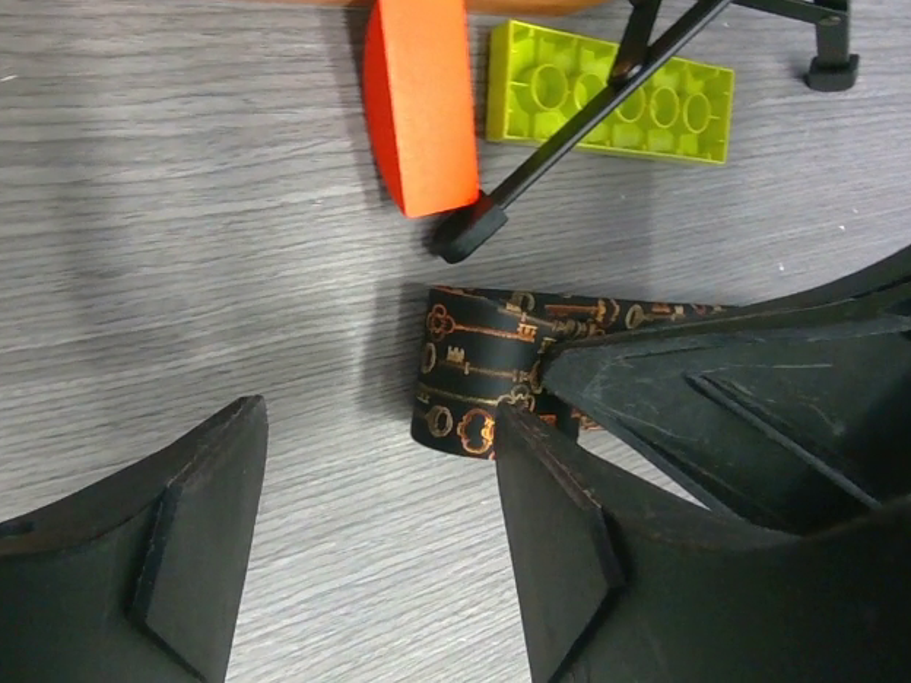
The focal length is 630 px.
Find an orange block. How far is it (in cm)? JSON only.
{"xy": [416, 56], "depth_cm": 15.7}
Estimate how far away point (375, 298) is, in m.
0.183
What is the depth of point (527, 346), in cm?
17.2
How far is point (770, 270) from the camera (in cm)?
26.3
